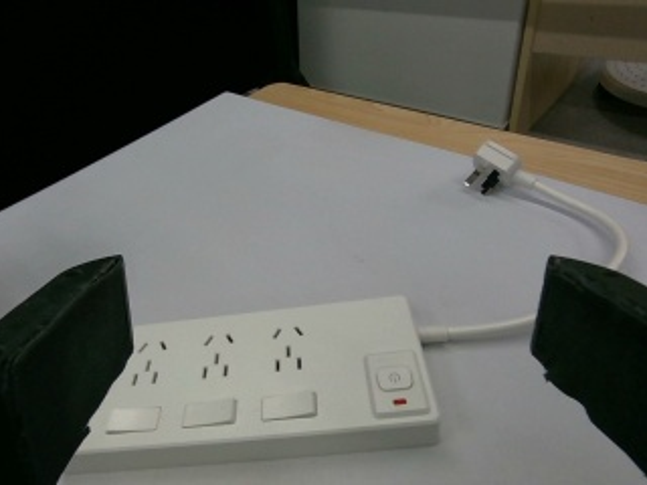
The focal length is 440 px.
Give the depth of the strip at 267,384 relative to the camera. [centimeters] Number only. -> 24.5
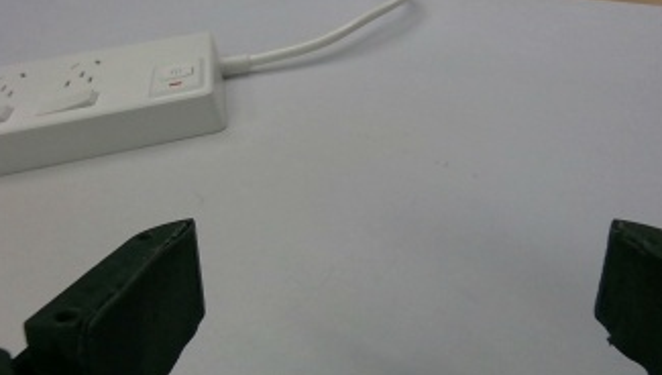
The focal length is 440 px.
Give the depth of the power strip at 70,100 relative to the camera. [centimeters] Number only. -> 24.6
